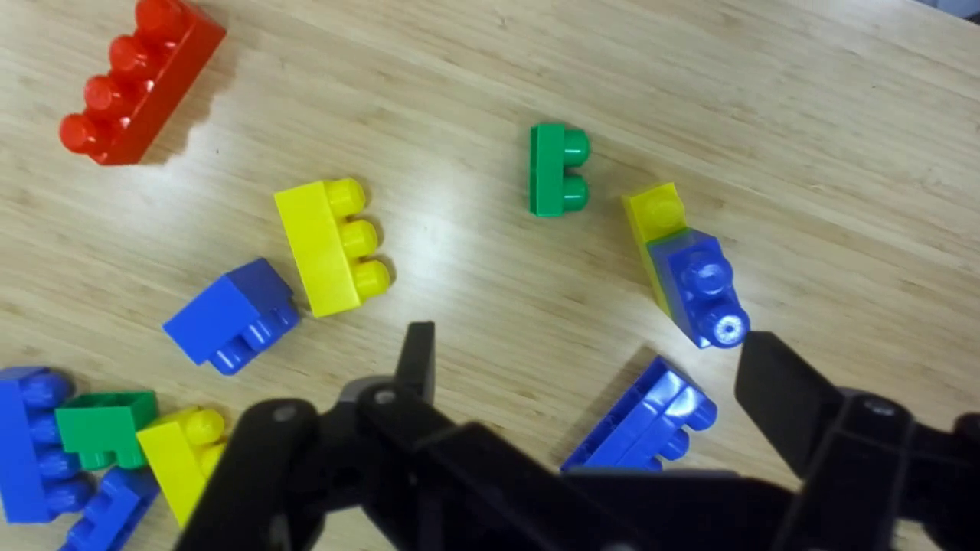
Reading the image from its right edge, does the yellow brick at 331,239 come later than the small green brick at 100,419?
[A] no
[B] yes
[A]
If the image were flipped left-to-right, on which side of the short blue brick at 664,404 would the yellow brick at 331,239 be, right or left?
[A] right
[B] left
[A]
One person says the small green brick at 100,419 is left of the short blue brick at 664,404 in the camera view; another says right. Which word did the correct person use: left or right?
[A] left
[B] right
[A]
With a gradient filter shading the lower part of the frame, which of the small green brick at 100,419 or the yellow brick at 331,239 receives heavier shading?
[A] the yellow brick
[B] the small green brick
[B]
